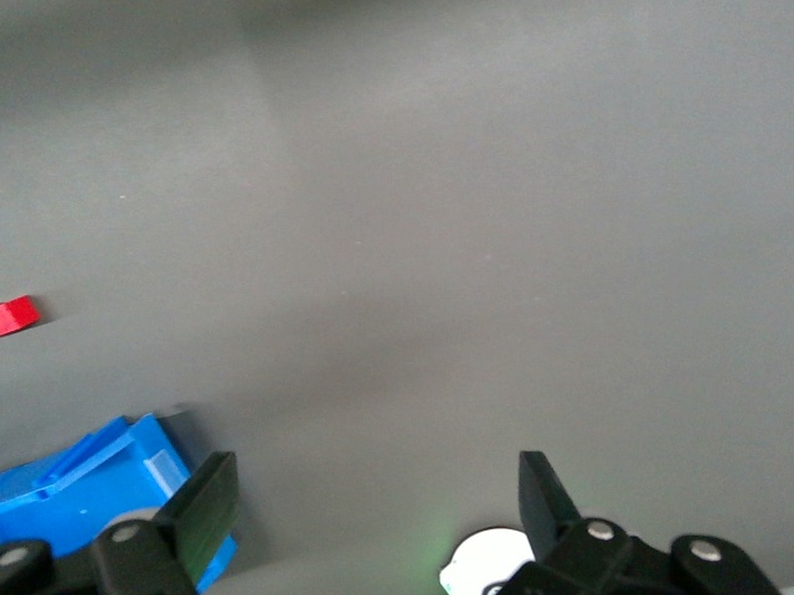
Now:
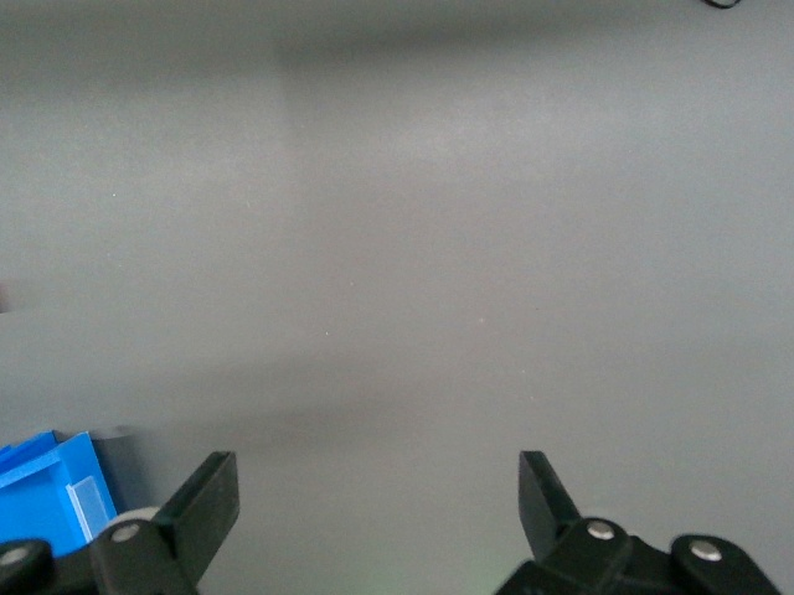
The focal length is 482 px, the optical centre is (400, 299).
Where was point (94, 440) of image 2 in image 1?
[159, 419]
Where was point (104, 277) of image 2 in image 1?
[132, 274]
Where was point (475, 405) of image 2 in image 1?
[495, 337]
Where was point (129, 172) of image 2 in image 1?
[131, 173]
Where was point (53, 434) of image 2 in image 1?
[124, 418]
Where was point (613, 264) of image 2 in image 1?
[612, 179]
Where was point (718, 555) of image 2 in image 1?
on the gripper
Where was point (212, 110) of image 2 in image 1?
[193, 97]
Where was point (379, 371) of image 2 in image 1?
[398, 319]
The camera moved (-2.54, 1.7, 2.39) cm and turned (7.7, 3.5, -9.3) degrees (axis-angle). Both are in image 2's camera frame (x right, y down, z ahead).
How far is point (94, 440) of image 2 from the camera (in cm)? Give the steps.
In image 1: (159, 419)
Lens distortion: small
With the camera's turn undone = (159, 419) rotated by (-7.7, -3.5, 9.3) degrees = (87, 449)
Parallax in y = 449 - 440 = 9 px, too small to triangulate
Estimated depth ≈ 60.9 cm
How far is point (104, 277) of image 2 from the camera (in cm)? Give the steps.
In image 1: (132, 274)
Lens distortion: small
With the camera's turn undone = (132, 274) rotated by (-7.7, -3.5, 9.3) degrees = (96, 292)
Parallax in y = 292 - 277 = 15 px
Pixels from centre = 292 - 299 = -7 px
Depth = (focal length × move down - pixels from centre × move ahead) / parallax = (482 × 1.7 - (-7) × 2.39) / 15 = (819.4 - (-16.73)) / 15 = 836.13 / 15 = 55.7 cm
